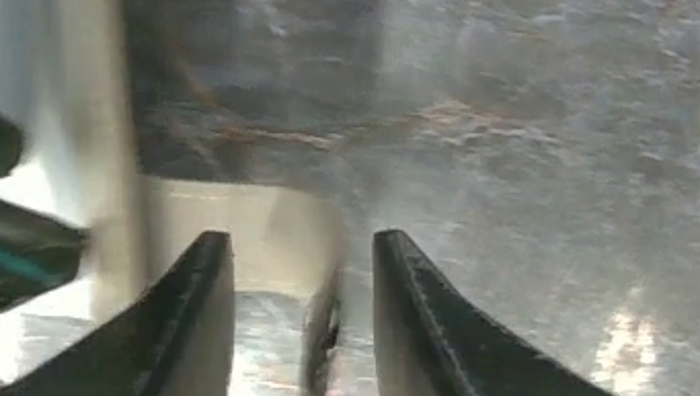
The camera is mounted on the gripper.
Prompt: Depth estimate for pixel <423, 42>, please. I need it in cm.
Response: 18.4

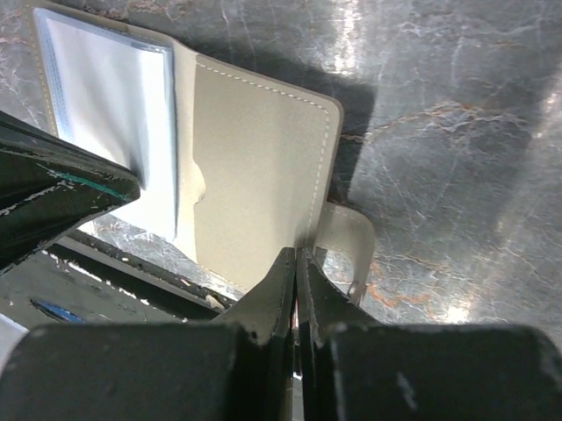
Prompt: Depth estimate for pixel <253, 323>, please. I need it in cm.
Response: 7.7

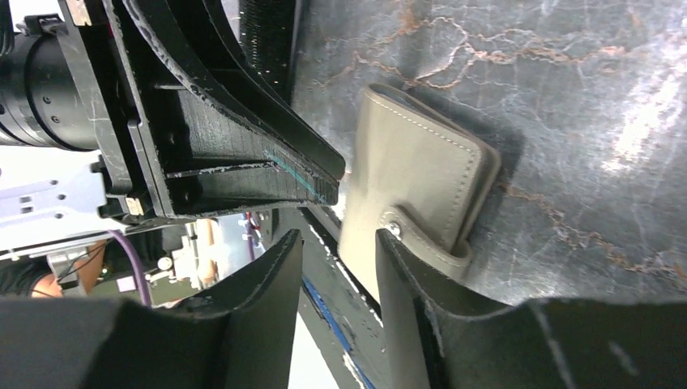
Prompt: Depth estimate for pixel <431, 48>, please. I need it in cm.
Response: 14.8

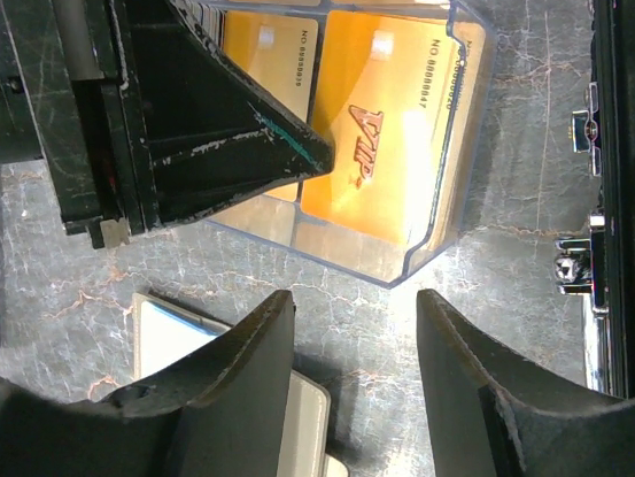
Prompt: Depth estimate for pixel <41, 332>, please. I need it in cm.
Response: 41.5

